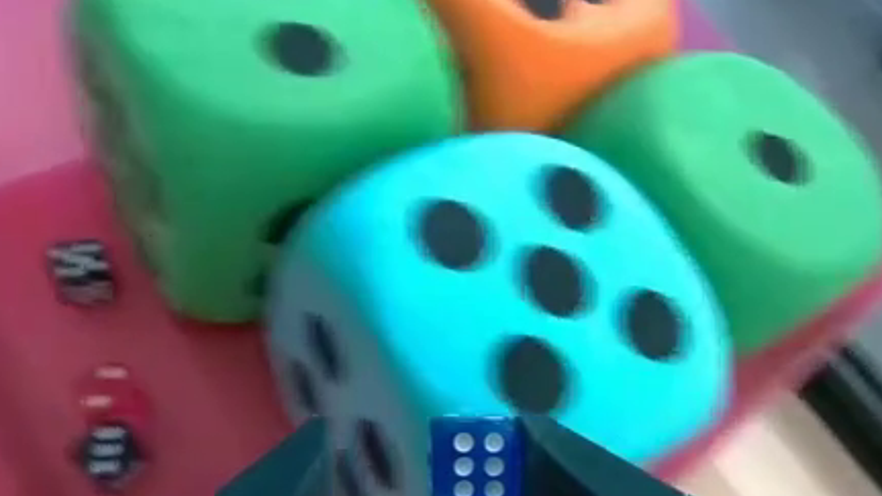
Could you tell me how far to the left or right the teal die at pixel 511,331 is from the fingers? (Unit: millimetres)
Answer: right 16 millimetres
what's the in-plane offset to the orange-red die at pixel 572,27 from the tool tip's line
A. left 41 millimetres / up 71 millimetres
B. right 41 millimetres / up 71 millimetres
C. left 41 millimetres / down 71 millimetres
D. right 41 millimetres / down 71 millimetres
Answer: B
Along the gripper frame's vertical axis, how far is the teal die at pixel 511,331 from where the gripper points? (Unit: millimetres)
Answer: up 12 millimetres
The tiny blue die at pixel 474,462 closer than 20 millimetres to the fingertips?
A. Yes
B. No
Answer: A
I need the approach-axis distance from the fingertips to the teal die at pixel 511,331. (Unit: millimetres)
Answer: 25 millimetres
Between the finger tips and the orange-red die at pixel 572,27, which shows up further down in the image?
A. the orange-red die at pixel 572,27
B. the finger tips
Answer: B
